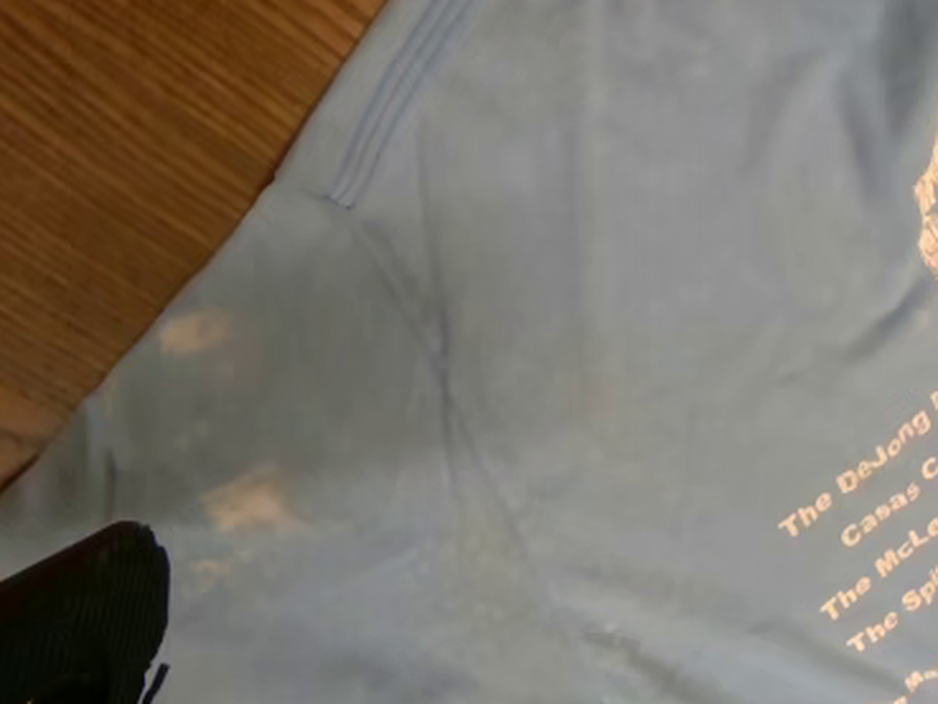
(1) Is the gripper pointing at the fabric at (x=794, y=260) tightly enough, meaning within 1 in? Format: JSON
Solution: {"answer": false}
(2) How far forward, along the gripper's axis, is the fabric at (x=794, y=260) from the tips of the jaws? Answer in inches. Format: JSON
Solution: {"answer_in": 7.0}
